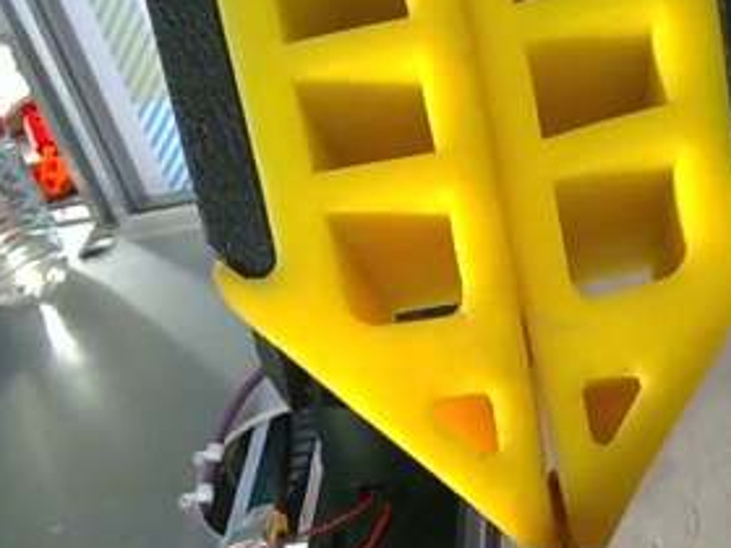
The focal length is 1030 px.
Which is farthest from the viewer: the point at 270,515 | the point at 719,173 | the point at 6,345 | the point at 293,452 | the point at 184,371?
the point at 6,345

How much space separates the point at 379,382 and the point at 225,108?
1.02 inches

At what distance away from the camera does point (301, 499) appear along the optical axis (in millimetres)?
497

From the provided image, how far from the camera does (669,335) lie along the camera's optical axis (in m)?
0.083

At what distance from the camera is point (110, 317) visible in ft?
2.216

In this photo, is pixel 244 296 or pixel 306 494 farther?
pixel 306 494

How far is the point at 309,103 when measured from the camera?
3.39 inches

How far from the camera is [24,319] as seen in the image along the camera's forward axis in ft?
2.302

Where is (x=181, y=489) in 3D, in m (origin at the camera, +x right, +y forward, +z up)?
(-0.095, 0.524, -0.112)

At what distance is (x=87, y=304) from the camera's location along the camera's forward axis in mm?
699

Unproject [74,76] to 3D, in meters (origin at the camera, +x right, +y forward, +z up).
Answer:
(-0.204, 0.738, 0.137)

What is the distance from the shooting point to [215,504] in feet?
1.666

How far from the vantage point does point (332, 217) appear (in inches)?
3.37

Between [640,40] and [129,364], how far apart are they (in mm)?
574

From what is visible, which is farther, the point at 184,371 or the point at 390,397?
the point at 184,371

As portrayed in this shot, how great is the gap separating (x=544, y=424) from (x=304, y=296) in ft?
0.076

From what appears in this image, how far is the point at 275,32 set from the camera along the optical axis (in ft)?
0.276

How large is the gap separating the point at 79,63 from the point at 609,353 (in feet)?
2.322

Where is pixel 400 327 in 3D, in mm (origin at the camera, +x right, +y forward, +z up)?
(3, 85, -5)

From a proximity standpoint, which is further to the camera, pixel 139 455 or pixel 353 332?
pixel 139 455

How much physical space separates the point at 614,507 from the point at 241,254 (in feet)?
0.126

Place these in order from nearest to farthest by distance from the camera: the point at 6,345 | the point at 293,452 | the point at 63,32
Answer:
the point at 293,452, the point at 6,345, the point at 63,32
